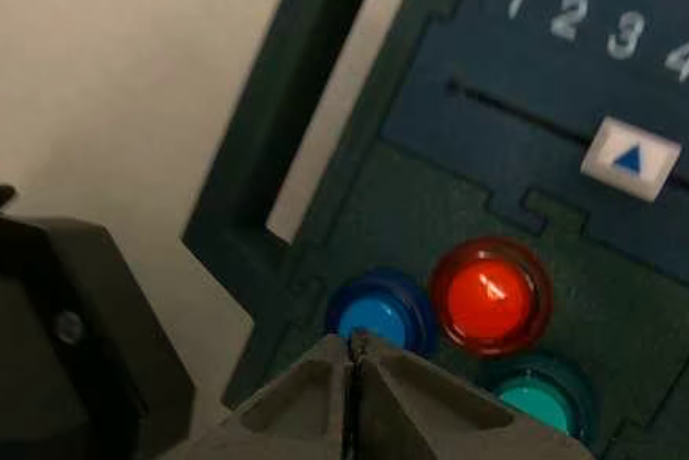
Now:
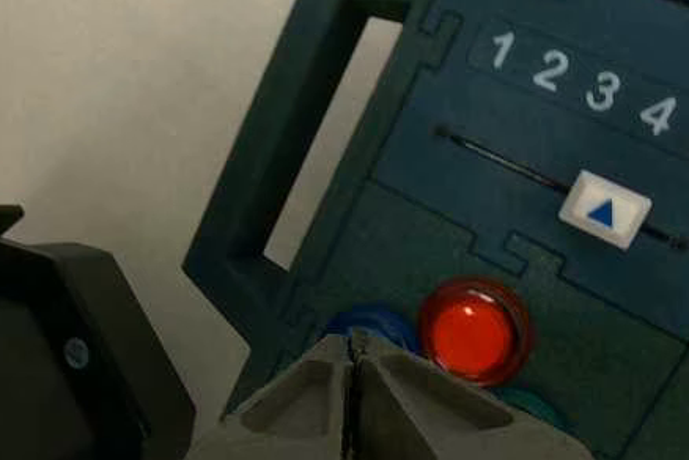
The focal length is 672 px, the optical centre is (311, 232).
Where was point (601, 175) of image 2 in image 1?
[627, 121]
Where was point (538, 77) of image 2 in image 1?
[556, 24]
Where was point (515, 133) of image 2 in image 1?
[532, 83]
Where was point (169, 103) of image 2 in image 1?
[167, 81]
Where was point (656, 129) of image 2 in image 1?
[682, 74]
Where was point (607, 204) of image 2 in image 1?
[635, 149]
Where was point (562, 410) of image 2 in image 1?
[586, 376]
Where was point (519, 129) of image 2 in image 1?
[537, 80]
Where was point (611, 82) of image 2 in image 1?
[634, 25]
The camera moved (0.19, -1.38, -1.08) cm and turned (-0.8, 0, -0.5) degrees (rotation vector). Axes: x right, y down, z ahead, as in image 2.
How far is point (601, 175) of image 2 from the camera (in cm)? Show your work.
Match in image 1: (627, 121)
Lens distortion: small
Without the rotation = (627, 121) rotated by (0.8, 0, 0.5) degrees = (629, 114)
Shift in y = 114 - 175 = -61 px
Pixels from centre = 114 - 232 = -118 px
Depth = (focal length * move down - pixels from centre * move ahead) / shift = (672 * (-1.38) - (-118) * (-1.08)) / (-61) = (-927.36 - 127.44) / (-61) = -1054.8 / (-61) = 17.3 cm
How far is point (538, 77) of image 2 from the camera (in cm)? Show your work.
Match in image 1: (556, 24)
Lens distortion: small
Without the rotation = (556, 24) rotated by (0.8, 0, 0.5) degrees = (559, 16)
Shift in y = 16 - 77 = -61 px
Pixels from centre = 16 - 232 = -216 px
Depth = (focal length * move down - pixels from centre * move ahead) / shift = (672 * (-1.38) - (-216) * (-1.08)) / (-61) = (-927.36 - 233.28) / (-61) = -1160.64 / (-61) = 19.0 cm
